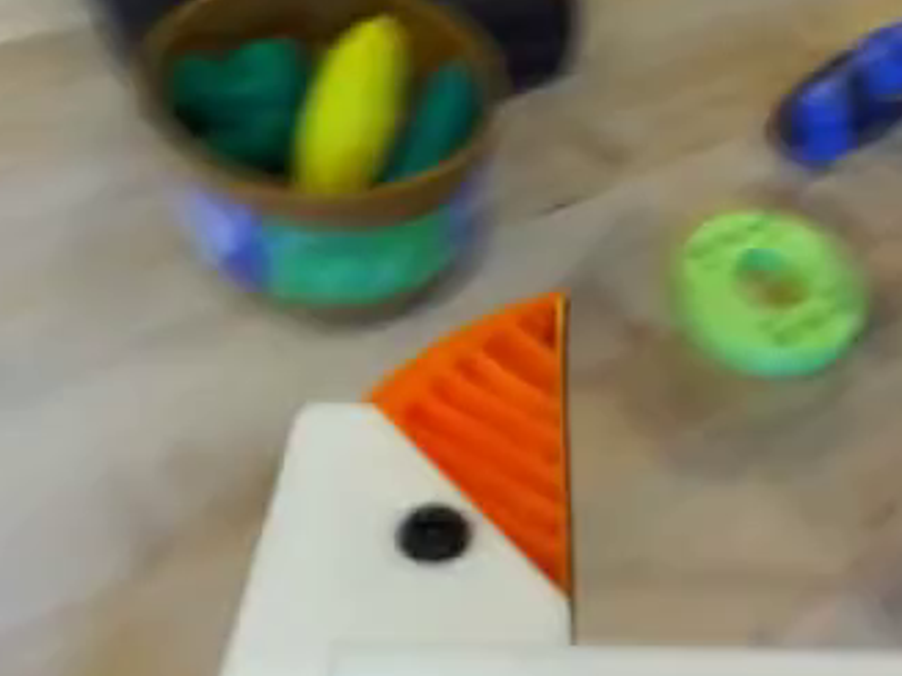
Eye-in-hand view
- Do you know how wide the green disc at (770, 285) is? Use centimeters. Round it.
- About 9 cm.
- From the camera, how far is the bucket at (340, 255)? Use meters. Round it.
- About 0.39 m.
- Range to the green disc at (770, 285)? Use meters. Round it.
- About 0.49 m.
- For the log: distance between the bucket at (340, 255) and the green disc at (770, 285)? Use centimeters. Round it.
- About 21 cm.
